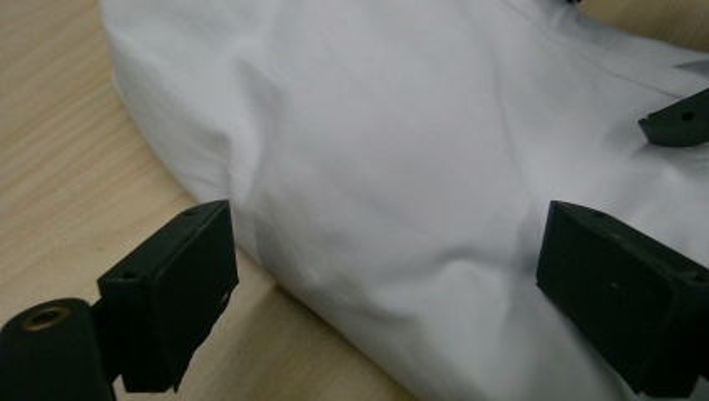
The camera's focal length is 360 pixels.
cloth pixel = <402, 167>
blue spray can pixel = Not in view
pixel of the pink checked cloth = Can't see any pink checked cloth
